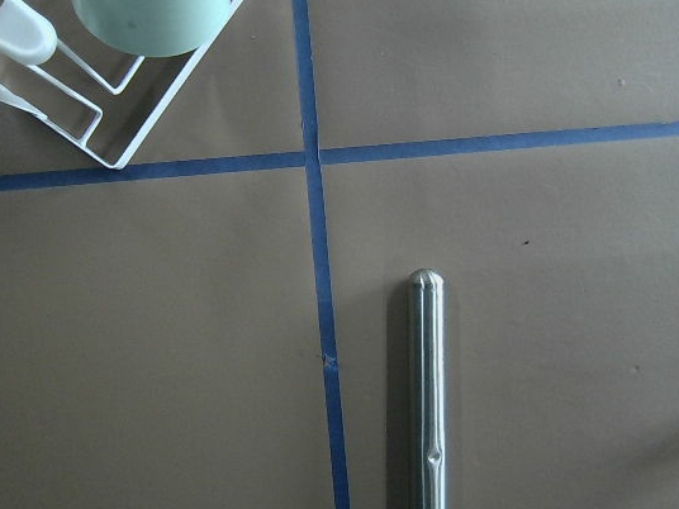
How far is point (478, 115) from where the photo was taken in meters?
0.383

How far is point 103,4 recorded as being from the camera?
0.830 ft

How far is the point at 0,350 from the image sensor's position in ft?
1.204

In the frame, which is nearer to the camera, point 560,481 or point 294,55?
point 294,55

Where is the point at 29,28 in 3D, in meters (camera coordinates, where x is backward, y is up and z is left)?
(-0.211, 0.083, 0.113)

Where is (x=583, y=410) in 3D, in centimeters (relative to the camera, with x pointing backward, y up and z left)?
(-40.2, -10.5, -16.4)

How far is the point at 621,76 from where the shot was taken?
389mm

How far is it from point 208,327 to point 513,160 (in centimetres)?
22.6

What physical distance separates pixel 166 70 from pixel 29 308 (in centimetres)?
17.3

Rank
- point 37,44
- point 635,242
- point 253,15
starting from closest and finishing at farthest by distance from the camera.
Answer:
point 37,44
point 253,15
point 635,242

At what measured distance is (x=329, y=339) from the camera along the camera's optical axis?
385 mm

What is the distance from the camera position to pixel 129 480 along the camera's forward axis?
0.379 m

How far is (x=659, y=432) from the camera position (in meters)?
0.408

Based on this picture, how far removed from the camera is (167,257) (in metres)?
0.372

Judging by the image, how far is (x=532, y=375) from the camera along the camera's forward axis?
39.8 centimetres

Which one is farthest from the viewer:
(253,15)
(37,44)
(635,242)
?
(635,242)

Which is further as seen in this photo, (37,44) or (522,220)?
(522,220)

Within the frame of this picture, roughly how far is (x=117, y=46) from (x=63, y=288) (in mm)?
169

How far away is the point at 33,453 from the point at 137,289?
126 millimetres

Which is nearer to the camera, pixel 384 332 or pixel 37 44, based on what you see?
pixel 37 44

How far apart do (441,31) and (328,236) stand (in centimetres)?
15.0

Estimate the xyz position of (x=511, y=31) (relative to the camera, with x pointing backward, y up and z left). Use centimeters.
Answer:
(-38.1, 14.4, -11.0)

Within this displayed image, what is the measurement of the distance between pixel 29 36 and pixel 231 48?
0.557 ft
